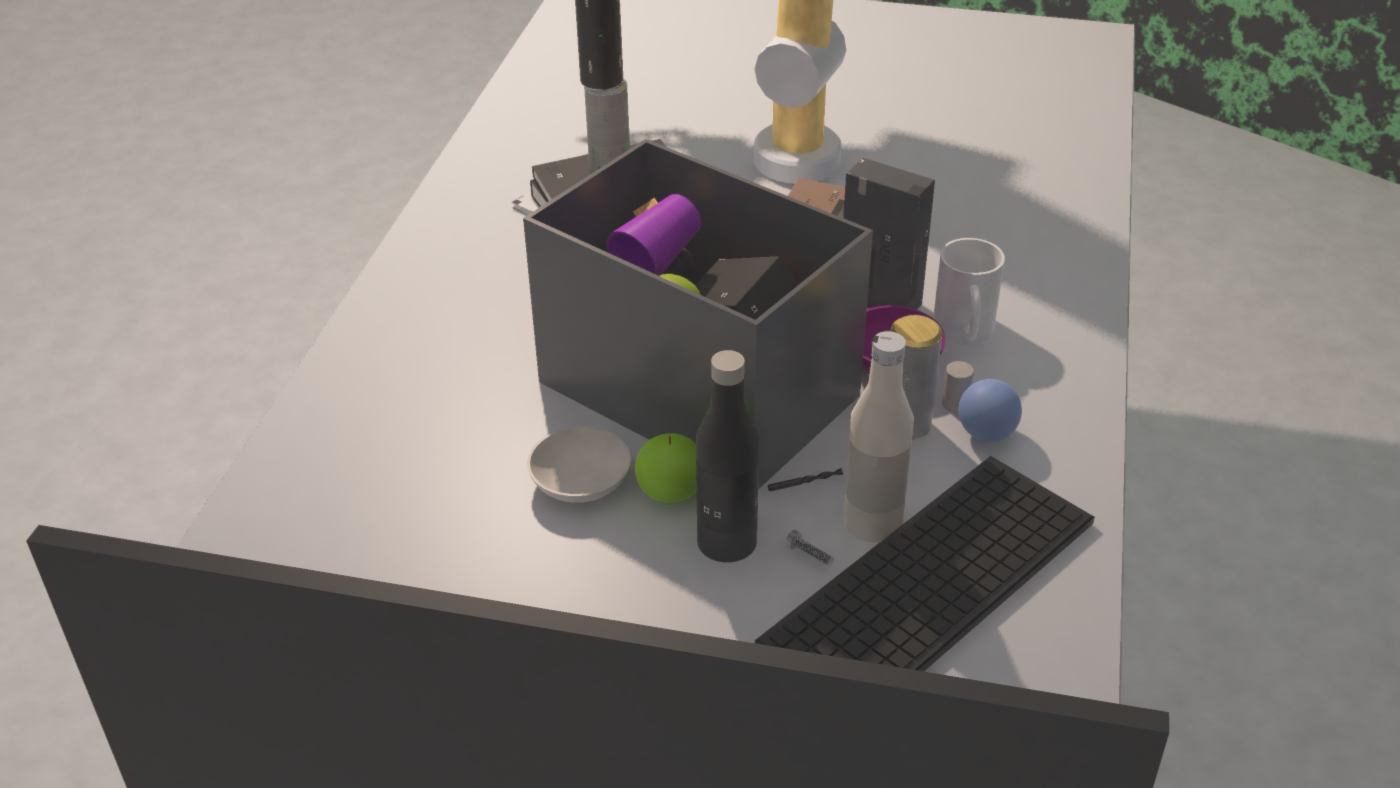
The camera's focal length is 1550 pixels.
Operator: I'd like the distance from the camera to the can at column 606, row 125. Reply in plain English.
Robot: The camera's distance to the can at column 606, row 125 comes out to 1.90 m.
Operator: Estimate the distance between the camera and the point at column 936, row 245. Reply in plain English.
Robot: Measured from the camera, the point at column 936, row 245 is 1.94 m away.
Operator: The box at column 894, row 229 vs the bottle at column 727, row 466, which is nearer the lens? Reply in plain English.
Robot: Looking at the box at column 894, row 229 and the bottle at column 727, row 466, what sits nearer the lens is the bottle.
